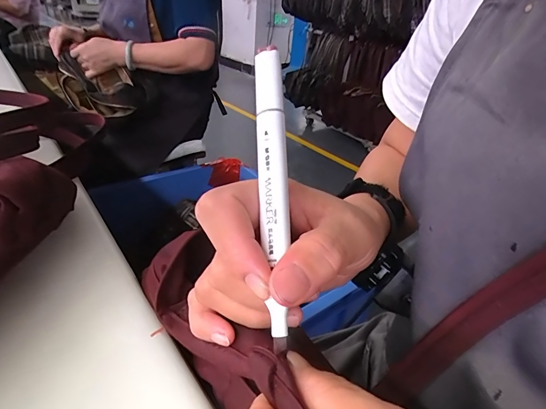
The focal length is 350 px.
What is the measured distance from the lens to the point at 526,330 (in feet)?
0.480

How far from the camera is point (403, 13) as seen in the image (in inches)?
63.97

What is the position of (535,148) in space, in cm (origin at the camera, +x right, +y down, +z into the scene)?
(9.9, -2.1, 13.4)

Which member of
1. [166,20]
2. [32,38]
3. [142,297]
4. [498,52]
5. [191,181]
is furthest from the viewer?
[32,38]

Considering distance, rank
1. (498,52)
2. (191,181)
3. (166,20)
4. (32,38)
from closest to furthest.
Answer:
(498,52), (166,20), (191,181), (32,38)

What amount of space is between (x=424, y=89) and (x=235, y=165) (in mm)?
908

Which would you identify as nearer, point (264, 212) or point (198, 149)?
point (264, 212)

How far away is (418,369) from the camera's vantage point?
0.188 m

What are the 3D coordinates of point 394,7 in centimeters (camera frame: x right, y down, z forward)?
(56.2, -91.5, 164.1)

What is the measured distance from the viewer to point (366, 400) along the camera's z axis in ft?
0.391

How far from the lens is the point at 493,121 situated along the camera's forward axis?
6.00 inches

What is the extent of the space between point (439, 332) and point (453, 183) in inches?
2.98

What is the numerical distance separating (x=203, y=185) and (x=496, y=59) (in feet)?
3.329

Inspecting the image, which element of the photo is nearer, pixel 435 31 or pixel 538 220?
pixel 538 220

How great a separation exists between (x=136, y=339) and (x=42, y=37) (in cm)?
257.6

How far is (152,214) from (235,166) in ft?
0.972

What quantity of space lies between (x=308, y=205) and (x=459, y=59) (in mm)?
116

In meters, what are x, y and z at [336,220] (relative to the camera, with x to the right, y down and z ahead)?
(0.028, 0.007, 0.157)

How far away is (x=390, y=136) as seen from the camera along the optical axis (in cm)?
37.5

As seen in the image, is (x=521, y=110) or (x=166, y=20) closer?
(x=521, y=110)

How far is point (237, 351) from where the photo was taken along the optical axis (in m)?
0.155

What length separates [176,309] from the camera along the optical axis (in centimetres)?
19.7

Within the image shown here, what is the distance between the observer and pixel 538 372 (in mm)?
136
